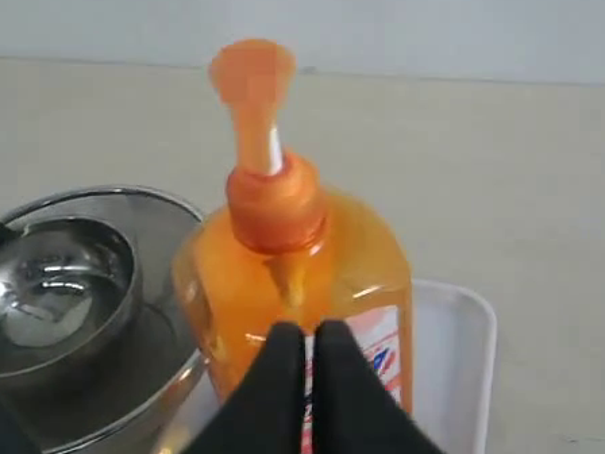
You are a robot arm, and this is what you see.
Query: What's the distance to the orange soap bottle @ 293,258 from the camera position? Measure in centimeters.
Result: 24.9 cm, roughly.
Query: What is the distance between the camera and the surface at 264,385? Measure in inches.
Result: I'd say 3.6 in.
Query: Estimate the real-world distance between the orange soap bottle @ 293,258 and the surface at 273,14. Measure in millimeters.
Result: Roughly 490 mm in a straight line.
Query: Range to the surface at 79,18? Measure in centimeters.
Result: Estimated at 73.9 cm.
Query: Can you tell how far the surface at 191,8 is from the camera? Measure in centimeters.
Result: 69.7 cm.
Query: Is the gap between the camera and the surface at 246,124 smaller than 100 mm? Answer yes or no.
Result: no
